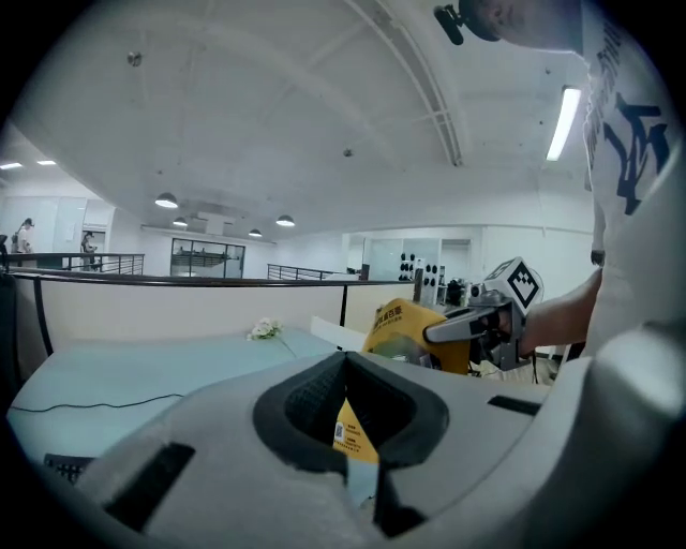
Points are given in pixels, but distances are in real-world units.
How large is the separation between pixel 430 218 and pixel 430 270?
6.965 feet

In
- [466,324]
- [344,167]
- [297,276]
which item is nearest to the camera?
[466,324]

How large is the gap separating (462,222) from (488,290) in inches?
130.05

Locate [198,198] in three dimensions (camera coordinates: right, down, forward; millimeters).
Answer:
(-4763, -2429, 4031)

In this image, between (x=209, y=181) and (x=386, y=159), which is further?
(x=209, y=181)

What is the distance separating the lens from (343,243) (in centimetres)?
475.5

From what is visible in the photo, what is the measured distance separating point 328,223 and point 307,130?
2567 millimetres

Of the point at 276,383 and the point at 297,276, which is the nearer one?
the point at 276,383

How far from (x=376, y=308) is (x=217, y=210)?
20.542 ft

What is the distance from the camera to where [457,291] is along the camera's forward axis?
430.1 cm

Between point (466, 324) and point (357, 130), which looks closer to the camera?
point (466, 324)

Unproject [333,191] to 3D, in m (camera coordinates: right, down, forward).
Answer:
(-0.241, -2.392, 4.487)

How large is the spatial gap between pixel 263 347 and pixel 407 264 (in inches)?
199.54

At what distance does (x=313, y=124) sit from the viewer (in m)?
2.24

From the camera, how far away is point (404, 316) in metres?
0.23

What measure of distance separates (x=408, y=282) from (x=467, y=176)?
8.326 ft

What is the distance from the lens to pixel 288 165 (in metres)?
3.37

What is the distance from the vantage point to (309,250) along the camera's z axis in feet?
17.95

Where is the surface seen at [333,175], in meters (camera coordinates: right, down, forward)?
(-0.210, -2.506, 3.809)

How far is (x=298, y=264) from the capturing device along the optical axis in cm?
571.4

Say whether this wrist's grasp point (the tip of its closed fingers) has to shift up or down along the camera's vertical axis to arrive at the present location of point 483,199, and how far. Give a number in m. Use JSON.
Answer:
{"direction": "up", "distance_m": 1.412}

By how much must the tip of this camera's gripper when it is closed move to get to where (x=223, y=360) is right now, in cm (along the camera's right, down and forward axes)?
(-44.3, 27.4, 35.8)

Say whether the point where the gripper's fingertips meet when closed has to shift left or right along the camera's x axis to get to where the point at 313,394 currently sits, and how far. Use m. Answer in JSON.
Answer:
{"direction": "left", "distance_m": 0.022}

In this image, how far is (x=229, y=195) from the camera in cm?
434.5

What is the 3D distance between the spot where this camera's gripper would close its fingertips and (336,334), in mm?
741

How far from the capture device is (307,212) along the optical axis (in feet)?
16.83

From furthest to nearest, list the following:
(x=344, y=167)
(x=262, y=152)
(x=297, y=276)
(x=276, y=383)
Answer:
(x=297, y=276)
(x=344, y=167)
(x=262, y=152)
(x=276, y=383)
